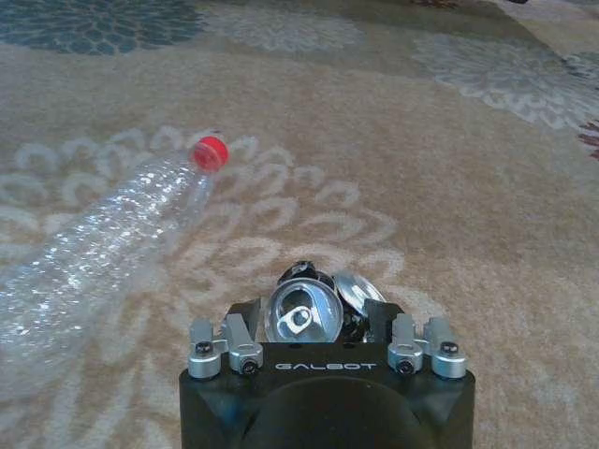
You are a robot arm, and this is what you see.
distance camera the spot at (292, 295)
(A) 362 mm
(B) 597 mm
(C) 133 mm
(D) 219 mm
(D) 219 mm
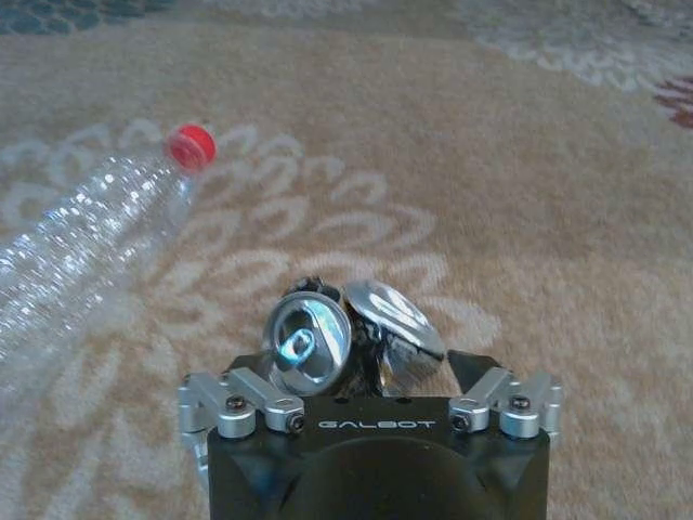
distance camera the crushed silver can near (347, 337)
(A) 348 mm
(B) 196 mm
(B) 196 mm
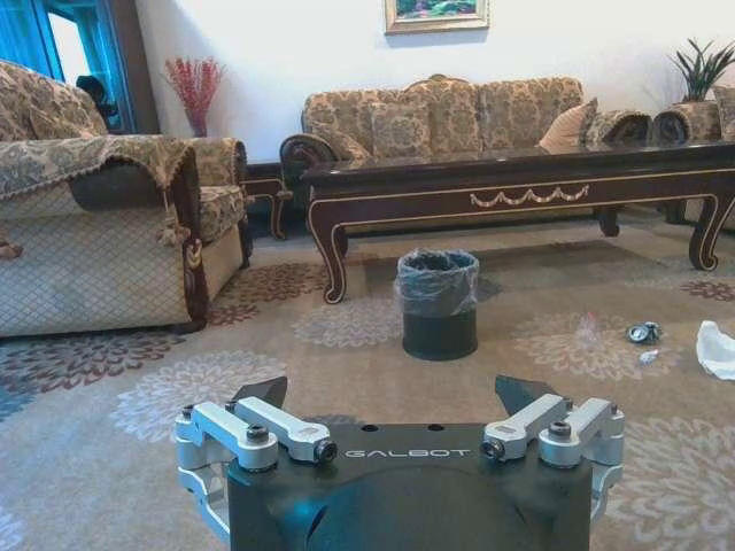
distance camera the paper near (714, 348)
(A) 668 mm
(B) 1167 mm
(B) 1167 mm
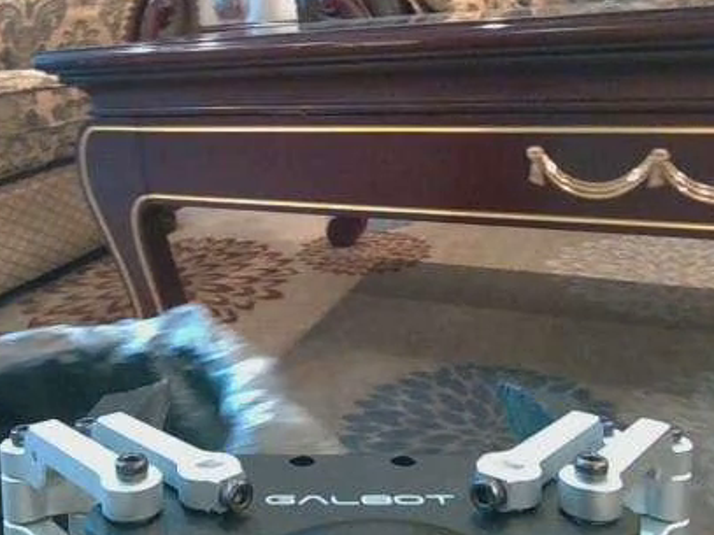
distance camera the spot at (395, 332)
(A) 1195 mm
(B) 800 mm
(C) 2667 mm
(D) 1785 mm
(A) 1195 mm
